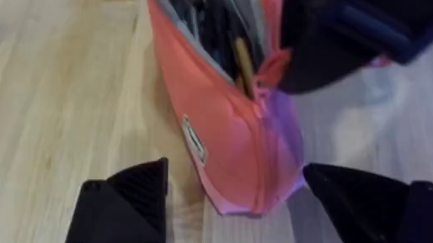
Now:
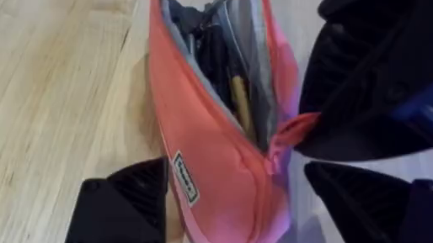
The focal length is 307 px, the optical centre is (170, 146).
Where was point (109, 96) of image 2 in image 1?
[126, 78]
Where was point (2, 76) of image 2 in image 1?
[32, 75]
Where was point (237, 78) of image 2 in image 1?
[238, 39]
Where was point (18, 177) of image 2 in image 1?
[54, 160]
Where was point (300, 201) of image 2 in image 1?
[319, 154]
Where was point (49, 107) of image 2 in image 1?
[74, 96]
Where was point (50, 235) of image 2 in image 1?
hidden
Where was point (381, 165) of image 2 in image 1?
[408, 109]
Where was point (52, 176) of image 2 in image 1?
[83, 156]
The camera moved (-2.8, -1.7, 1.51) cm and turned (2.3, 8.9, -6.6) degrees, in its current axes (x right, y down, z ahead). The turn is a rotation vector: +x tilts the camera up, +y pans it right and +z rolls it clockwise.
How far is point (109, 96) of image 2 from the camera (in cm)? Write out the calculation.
In image 1: (126, 78)
Lens distortion: small
With the camera's turn undone = (126, 78) rotated by (-2.3, -8.9, 6.6) degrees = (84, 81)
Parallax in x = 84 - 109 = -25 px
Pixels from centre = 84 - 170 = -86 px
Depth = (focal length · move right - pixels from centre · move ahead) / parallax = (307 · (-2.8) - (-86) · 1.51) / (-25) = (-859.6 - (-129.86)) / (-25) = -729.74 / (-25) = 29.2 cm
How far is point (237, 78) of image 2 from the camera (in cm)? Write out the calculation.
In image 1: (238, 39)
Lens distortion: small
With the camera's turn undone = (238, 39) rotated by (-2.3, -8.9, 6.6) degrees = (199, 61)
Parallax in x = 199 - 237 = -38 px
Pixels from centre = 199 - 170 = 29 px
Depth = (focal length · move right - pixels from centre · move ahead) / parallax = (307 · (-2.8) - 29 · 1.51) / (-38) = (-859.6 - 43.79) / (-38) = -903.39 / (-38) = 23.8 cm
